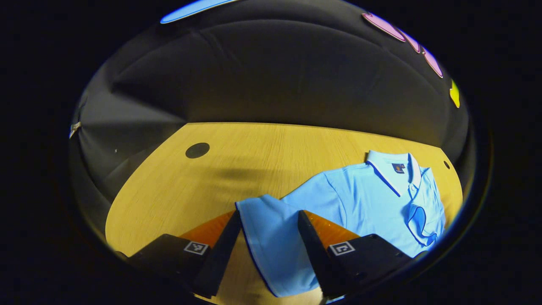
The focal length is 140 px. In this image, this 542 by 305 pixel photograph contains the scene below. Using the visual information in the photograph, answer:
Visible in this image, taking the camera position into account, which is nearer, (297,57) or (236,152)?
(297,57)

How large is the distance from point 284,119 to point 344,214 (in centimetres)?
23.5

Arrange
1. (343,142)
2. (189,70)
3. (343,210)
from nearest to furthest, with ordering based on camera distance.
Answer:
(343,210), (189,70), (343,142)

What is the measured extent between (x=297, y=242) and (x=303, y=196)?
0.069 meters

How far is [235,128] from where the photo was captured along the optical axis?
0.951ft

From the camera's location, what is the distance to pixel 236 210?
0.463 feet

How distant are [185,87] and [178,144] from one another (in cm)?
14.4

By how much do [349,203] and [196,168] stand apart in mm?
243

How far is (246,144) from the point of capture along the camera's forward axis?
25.1 centimetres

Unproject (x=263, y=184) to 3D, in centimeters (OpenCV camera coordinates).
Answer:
(-1.0, 4.7, 18.7)

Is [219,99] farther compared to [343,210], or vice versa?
[219,99]

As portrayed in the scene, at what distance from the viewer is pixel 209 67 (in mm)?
176

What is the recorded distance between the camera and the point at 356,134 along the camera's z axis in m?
0.276

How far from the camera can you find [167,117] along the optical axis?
27.5 centimetres

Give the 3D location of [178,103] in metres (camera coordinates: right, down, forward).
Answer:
(-0.215, -0.139, 0.243)

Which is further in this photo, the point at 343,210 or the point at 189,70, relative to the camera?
the point at 189,70

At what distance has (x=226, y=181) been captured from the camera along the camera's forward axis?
19.0 cm

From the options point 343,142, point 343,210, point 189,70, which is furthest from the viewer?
point 343,142

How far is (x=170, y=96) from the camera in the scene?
0.222m

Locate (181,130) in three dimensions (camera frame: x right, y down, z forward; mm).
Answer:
(-233, -75, 294)

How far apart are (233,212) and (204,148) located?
0.166m

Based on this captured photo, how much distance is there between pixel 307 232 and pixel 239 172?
0.140 metres

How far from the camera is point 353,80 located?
17.4 cm
